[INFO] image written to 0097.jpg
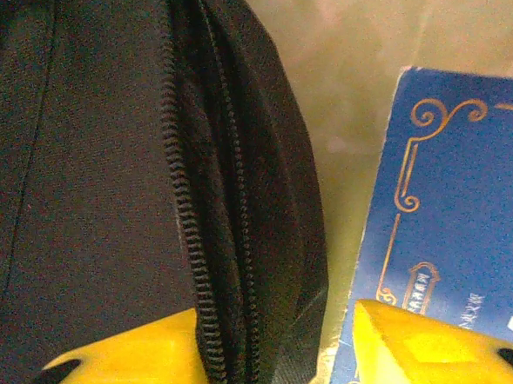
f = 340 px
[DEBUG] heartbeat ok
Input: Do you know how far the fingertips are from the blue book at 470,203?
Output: 5.9 cm
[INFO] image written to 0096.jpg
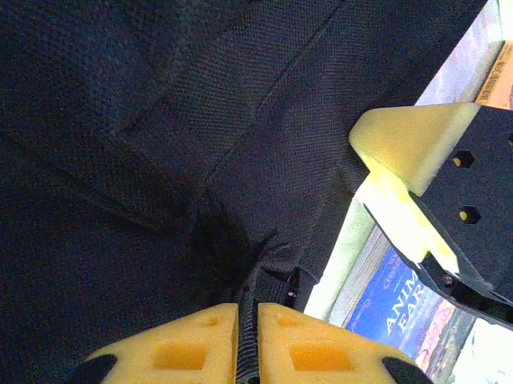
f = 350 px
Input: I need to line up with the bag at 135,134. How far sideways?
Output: 2.8 cm left
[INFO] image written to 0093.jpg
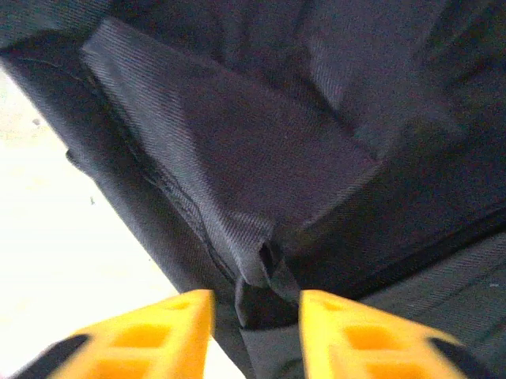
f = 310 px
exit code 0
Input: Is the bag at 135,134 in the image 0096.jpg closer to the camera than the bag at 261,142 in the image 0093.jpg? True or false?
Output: true
